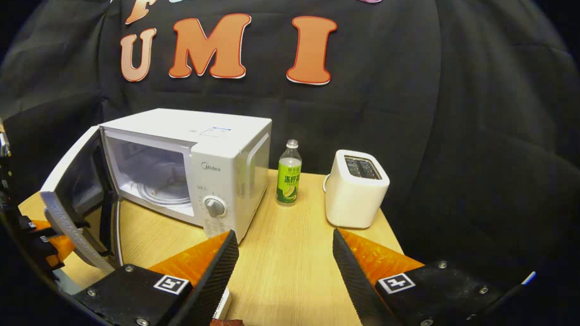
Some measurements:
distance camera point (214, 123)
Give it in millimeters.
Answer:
approx. 453 millimeters
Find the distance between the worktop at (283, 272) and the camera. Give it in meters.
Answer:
approx. 0.356 meters
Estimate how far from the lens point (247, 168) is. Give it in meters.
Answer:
approx. 0.373 meters
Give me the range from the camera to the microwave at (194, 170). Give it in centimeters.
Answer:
approx. 31.8 centimeters
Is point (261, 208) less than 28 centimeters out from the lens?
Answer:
no
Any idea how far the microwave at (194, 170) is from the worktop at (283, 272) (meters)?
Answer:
approx. 0.282 meters
